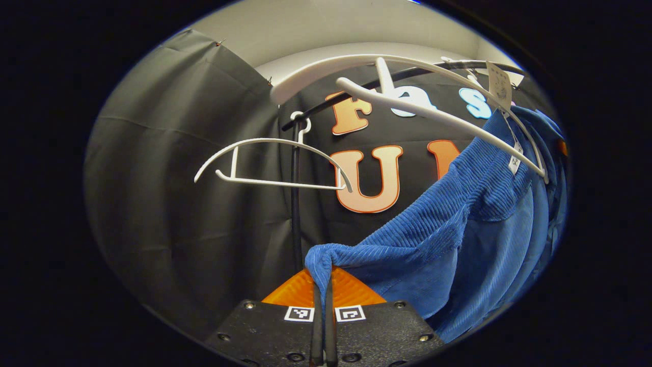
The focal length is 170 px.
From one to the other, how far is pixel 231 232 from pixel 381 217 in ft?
1.95

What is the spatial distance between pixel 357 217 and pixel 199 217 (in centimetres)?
61.8

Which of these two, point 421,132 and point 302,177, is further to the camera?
point 302,177

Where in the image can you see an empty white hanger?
[270, 163]

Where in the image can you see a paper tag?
(500,86)

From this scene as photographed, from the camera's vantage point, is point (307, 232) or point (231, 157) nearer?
point (231, 157)

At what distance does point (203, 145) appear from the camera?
0.41m

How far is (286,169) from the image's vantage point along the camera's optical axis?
2.638 ft

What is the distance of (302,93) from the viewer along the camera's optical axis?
0.82 metres

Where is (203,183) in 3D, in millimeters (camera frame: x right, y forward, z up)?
(-382, 407, 9)

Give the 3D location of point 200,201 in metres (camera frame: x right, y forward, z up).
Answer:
(-0.380, 0.390, -0.051)

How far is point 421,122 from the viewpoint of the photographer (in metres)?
0.57

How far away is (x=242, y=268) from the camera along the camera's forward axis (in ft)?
1.57

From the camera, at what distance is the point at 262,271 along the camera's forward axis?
559 millimetres

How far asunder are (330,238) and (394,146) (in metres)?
0.56

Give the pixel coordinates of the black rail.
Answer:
(356,94)

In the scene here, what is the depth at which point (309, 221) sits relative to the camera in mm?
795

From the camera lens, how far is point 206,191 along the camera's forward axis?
41.4 cm

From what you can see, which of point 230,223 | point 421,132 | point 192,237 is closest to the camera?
point 192,237

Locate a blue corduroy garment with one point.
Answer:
(473, 214)

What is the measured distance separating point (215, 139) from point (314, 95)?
23.84 inches

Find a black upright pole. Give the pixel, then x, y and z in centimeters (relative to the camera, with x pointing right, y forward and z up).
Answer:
[295, 204], at (-6.0, 31.7, -4.2)
